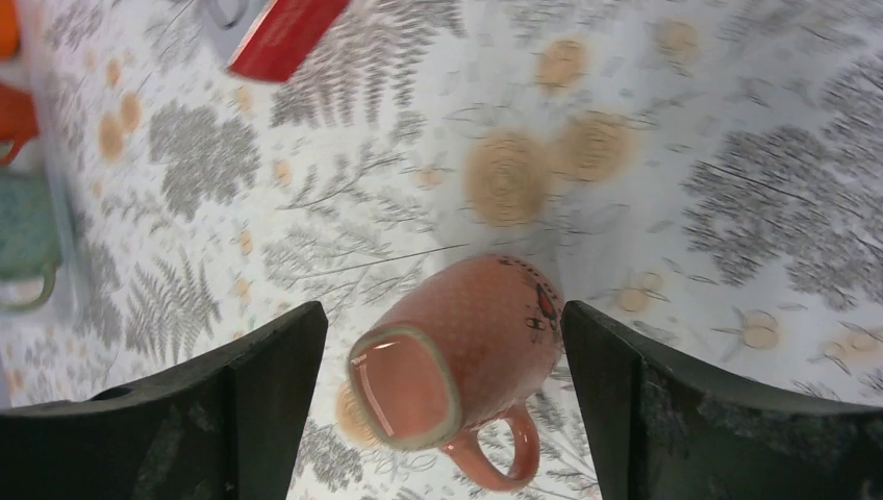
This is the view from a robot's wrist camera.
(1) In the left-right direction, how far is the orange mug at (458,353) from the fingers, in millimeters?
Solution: 5 mm to the right.
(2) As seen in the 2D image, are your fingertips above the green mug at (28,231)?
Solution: No.
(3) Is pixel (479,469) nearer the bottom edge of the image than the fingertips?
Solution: Yes.
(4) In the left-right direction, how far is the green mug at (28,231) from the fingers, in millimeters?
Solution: 369 mm to the left.
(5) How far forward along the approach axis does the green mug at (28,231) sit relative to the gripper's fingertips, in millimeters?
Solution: 187 mm.
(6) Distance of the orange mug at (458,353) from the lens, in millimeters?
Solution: 145 mm.
